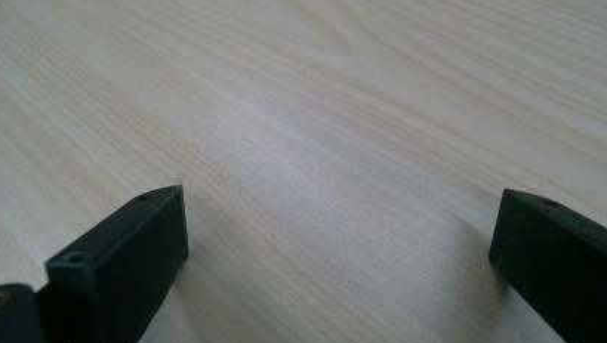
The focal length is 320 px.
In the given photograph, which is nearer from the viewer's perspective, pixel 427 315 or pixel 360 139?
pixel 427 315

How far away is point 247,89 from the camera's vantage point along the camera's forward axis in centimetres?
12.7

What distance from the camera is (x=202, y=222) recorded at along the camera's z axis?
0.335 ft

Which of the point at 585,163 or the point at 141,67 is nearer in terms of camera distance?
the point at 585,163

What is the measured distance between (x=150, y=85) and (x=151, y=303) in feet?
0.302

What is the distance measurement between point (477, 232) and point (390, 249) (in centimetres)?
2.8

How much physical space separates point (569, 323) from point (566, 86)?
0.345 feet

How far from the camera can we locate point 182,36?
0.466ft

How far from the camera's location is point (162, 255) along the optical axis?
2.80 inches

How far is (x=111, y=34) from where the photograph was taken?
5.64 inches

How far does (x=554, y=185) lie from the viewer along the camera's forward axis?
0.350 ft

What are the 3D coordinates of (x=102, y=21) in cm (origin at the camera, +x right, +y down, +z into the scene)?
(-9.2, -6.9, 14.8)

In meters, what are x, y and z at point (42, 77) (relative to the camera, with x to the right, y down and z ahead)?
(-0.107, -0.038, 0.131)

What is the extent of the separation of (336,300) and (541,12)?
0.160m

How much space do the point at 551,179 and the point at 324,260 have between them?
8.2 cm

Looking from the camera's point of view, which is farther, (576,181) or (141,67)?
(141,67)

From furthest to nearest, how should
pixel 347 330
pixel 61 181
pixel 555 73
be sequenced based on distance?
pixel 555 73
pixel 61 181
pixel 347 330

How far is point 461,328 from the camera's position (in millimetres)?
87

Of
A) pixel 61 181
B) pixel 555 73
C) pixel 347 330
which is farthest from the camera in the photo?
pixel 555 73

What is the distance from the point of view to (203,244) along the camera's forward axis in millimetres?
99

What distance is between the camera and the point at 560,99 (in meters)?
0.124

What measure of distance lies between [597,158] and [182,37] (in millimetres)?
168

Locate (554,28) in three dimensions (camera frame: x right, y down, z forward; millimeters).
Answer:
(112, -64, 143)
